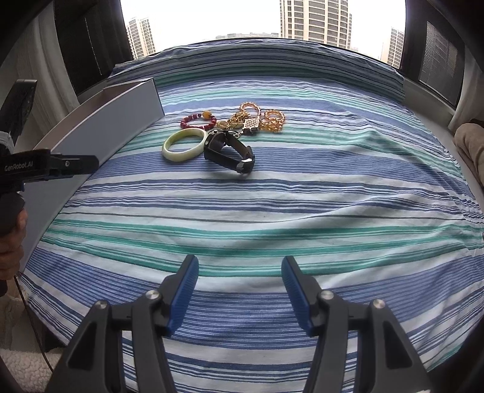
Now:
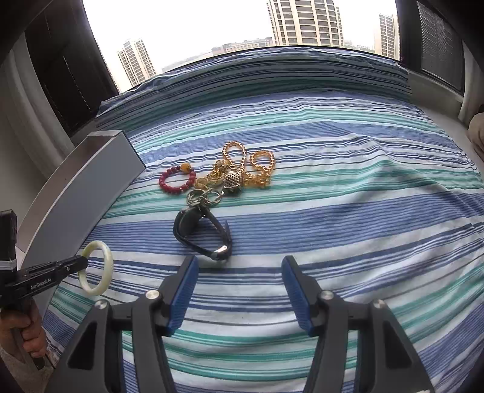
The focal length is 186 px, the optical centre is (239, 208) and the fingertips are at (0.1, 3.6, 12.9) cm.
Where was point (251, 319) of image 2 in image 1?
[272, 217]
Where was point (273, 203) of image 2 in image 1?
[284, 142]
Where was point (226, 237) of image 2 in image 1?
[249, 154]
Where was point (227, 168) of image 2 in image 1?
[245, 117]
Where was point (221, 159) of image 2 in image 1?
[240, 112]
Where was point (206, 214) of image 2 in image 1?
[230, 141]
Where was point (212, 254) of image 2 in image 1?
[238, 164]
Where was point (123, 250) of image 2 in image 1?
[142, 172]
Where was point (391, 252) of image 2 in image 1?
[379, 187]
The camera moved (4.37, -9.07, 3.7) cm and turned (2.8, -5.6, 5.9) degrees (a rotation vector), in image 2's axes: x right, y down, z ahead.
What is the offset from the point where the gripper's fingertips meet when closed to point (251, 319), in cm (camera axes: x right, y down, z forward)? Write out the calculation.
In image 1: (272, 217)
Lens distortion: too large to triangulate
Depth by eye ≈ 15.3 cm
Right of the camera ≈ 1.1 cm
Down from the camera ≈ 10.4 cm
From the fingertips = (right, down, depth) - fingertips = (1.1, 10.4, 15.3) - (0.1, 3.6, 12.9) = (1.0, 6.8, 2.4) cm
Between the fingers? no
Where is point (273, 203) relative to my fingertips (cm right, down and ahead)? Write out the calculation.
In image 1: (284, 142)
Lens distortion: too large to triangulate
Depth by eye ≈ 23.0 cm
Right of the camera = (x - centre x) * depth / focal length = (273 - 239) * 23.0 / 186 = 4.2 cm
Down from the camera = (y - centre y) * depth / focal length = (203 - 208) * 23.0 / 186 = -0.6 cm
From the fingertips = (right, down, depth) - fingertips = (4.2, -0.6, 23.0) - (0.1, 3.6, 12.9) = (4.1, -4.2, 10.1) cm
Between the fingers? no
